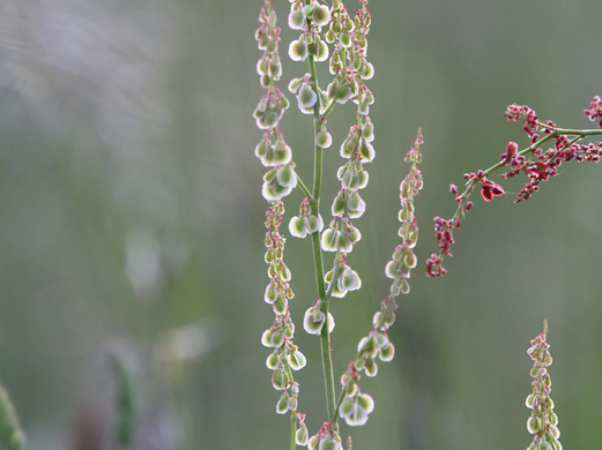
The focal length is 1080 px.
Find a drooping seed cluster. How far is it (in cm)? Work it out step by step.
Pixel: (386, 312)
Edge pixels: (351, 422), (421, 134)
Apparent size = √((421 - 351)² + (422 - 134)²) = 296 px
True size ≈ 4.5 cm
Distance = focal length × true size / apparent size = 1080 × 4.5 / 296 = 16.4 cm
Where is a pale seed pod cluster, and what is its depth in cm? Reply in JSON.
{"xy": [281, 315], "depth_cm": 16.3}
